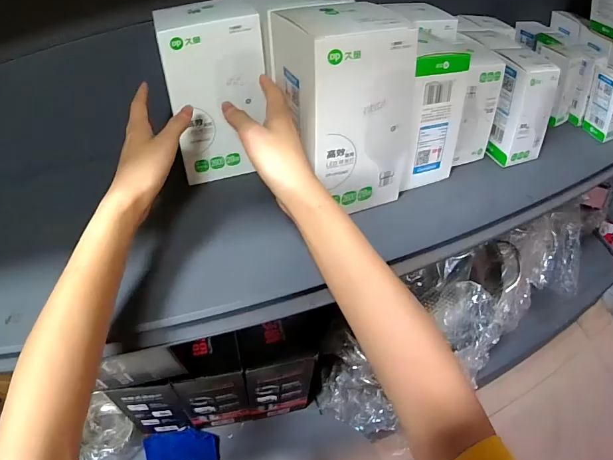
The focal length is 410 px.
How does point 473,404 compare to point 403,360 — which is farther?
point 403,360

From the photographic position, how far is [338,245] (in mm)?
300

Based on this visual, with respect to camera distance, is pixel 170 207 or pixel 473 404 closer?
pixel 473 404

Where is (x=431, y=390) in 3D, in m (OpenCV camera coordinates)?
(0.085, 0.103, 0.244)

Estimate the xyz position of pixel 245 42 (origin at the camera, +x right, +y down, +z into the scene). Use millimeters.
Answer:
(-55, -188, 378)

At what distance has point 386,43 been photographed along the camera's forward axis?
12.43 inches

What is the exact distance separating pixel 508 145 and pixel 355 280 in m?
0.33

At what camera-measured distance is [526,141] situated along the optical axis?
0.48 meters

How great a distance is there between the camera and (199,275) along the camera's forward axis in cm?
37.3

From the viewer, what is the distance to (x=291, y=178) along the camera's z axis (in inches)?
12.51

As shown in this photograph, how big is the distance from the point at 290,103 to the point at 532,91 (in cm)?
30.9

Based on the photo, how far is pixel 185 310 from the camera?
1.135ft

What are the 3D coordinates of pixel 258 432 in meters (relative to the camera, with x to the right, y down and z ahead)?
(-0.062, 0.346, 0.636)

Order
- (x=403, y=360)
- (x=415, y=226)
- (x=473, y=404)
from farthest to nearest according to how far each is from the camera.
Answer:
1. (x=415, y=226)
2. (x=403, y=360)
3. (x=473, y=404)

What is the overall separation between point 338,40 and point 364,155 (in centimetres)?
11.9

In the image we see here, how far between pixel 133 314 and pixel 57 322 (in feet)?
0.40

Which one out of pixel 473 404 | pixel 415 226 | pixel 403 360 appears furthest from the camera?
pixel 415 226

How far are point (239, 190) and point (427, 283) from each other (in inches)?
14.56

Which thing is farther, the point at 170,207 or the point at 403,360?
the point at 170,207

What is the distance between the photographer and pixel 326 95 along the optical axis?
328mm

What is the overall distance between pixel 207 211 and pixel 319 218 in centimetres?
17.1

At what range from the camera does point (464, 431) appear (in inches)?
8.89

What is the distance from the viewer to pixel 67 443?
0.20m
